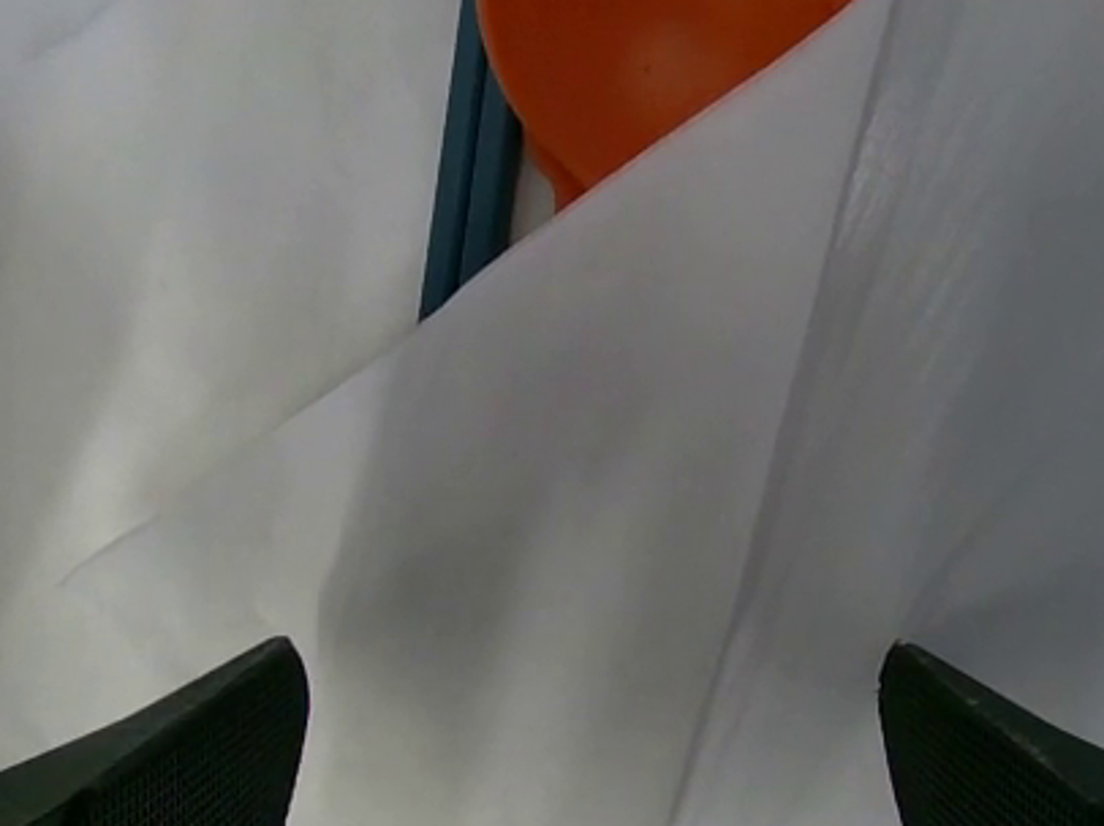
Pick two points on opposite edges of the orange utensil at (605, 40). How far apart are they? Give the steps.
Physical span ≈ 3.5 cm
Endpoints: (485, 40), (798, 40)
Span in the image = 798 − 485 = 313 px
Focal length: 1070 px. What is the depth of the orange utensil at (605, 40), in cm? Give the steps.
Distance from the camera = focal length × physical span / span in the image = 1070 × 3.5 / 313 = 12.0 cm
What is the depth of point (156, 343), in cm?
17.2
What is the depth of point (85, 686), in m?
0.206
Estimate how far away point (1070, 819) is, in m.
0.091
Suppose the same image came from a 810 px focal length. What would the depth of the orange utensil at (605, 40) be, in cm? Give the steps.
Distance from the camera = focal length × physical span / span in the image = 810 × 3.5 / 313 = 9.1 cm
